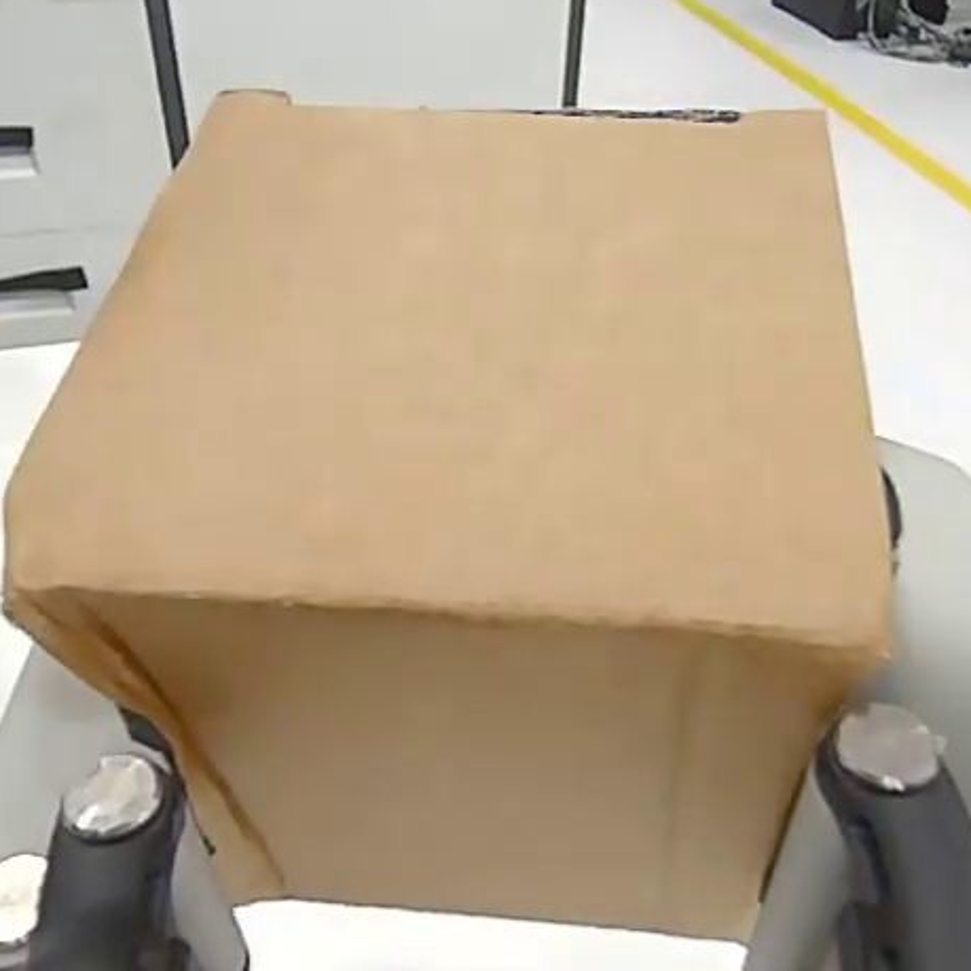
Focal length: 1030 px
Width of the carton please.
about 8.0 centimeters
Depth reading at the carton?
about 9.9 centimeters
